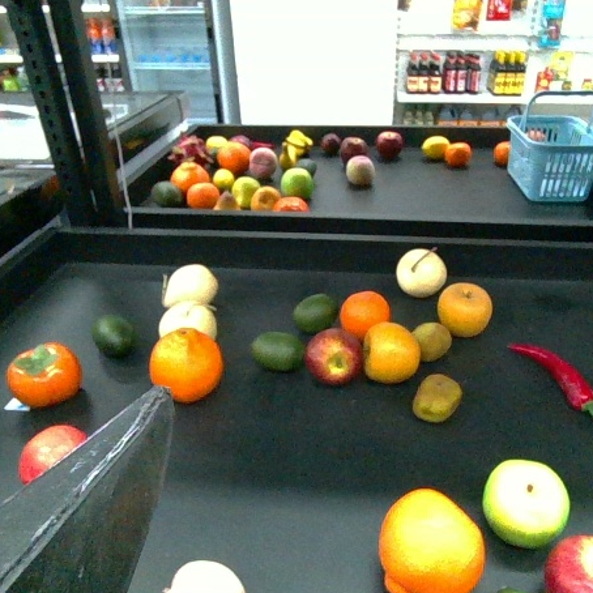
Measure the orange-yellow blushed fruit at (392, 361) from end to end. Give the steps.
Physical size ≈ 9.0 cm
Edges: (392, 321), (392, 384)
Size in the image = 384 − 321 = 63 px
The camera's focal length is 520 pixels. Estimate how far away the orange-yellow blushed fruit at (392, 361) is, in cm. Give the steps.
Depth = focal length × physical size / size in the image = 520 × 9.0 / 63 = 74.3 cm
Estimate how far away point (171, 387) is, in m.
0.69
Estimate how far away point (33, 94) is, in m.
0.89
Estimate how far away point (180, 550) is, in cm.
53.6
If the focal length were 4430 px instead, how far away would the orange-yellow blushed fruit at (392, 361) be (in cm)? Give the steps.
Depth = focal length × physical size / size in the image = 4430 × 9.0 / 63 = 632.9 cm
